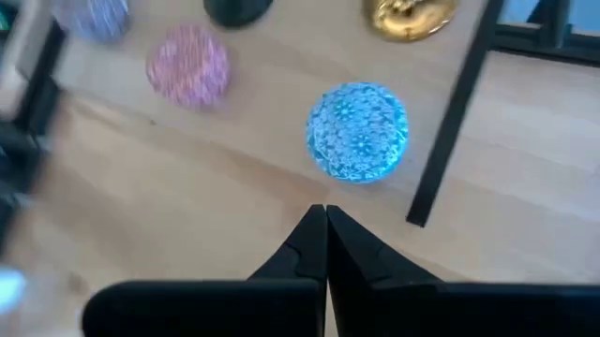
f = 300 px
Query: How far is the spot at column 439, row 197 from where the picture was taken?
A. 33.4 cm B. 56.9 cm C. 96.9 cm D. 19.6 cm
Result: A.
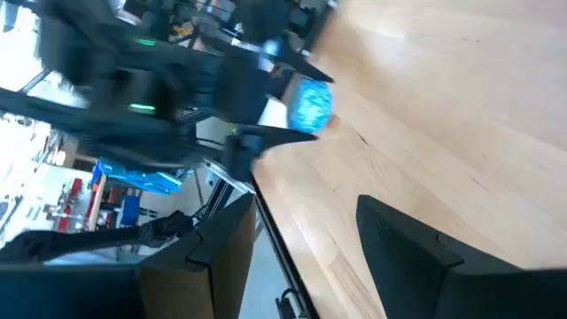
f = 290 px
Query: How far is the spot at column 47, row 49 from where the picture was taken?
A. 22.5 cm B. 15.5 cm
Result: A.
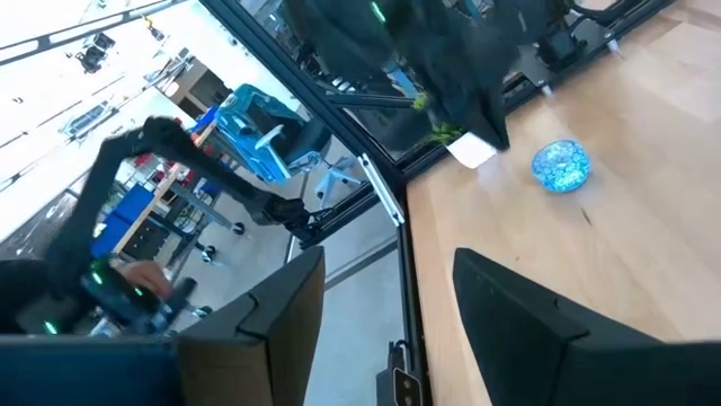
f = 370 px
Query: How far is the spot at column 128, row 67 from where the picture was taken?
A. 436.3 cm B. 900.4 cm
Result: A.
